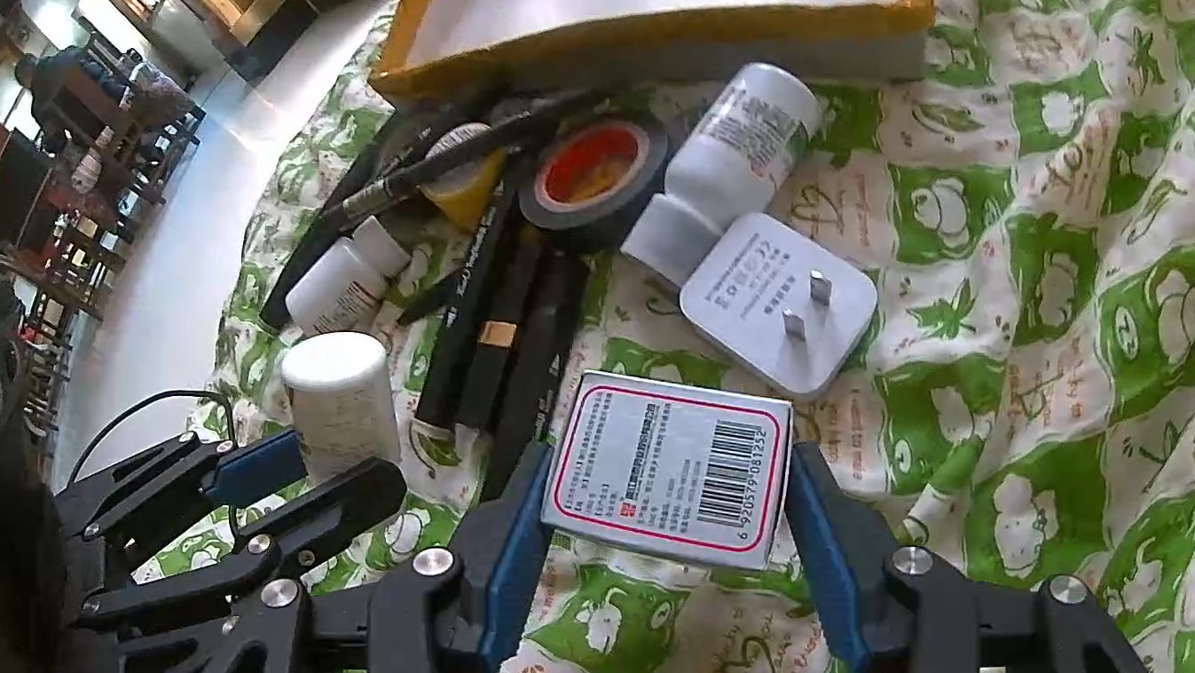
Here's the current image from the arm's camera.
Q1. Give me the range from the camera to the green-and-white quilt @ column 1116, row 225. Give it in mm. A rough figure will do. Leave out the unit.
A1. 126

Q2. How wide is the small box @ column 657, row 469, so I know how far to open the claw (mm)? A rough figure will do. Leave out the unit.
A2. 45

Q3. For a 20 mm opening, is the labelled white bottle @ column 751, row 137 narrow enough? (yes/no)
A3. no

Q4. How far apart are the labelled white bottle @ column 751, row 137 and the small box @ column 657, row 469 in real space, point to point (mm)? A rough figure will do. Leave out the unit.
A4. 106

